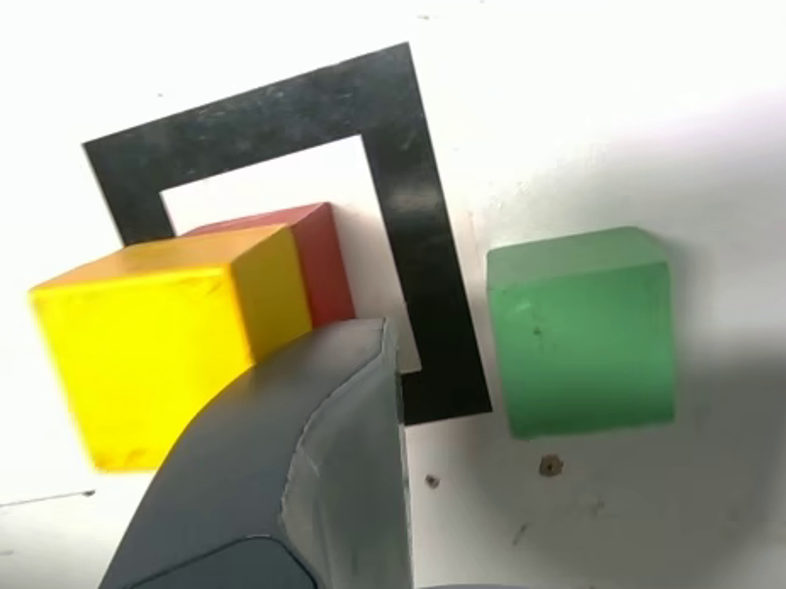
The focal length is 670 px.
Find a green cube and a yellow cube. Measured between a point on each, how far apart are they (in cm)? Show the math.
Green cube: at (581, 309), depth ~ 14.8 cm
Yellow cube: at (153, 325), depth ~ 11.9 cm
Gap across the image ~ 8.5 cm
Depth gap = 14.8 - 11.9 = 2.9 cm
Total distance = sqrt(gap across the image**2 + depth gap**2) = sqrt(8.5**2 + 2.9**2) = 9.0 cm
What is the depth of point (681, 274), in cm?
18.1
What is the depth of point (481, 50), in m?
0.166
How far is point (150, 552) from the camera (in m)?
0.075
